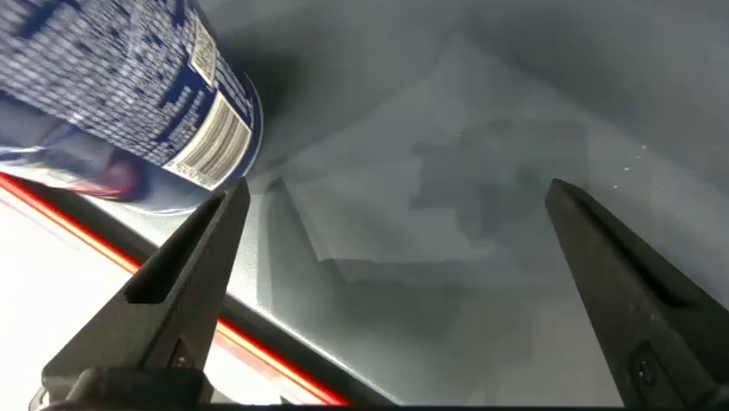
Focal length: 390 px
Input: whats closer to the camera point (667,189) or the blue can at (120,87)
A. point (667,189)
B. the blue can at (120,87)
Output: B
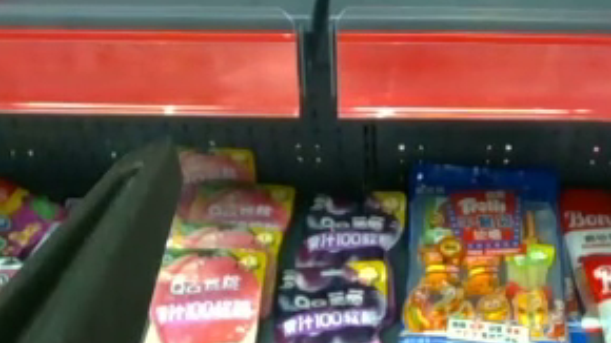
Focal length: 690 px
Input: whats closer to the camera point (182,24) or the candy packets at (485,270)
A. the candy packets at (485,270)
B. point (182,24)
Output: B
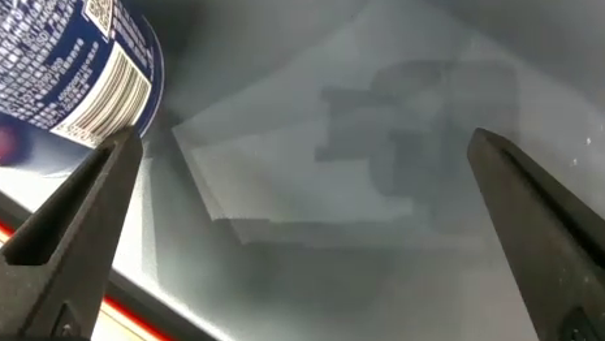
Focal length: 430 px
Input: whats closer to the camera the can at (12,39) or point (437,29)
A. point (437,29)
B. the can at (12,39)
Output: B
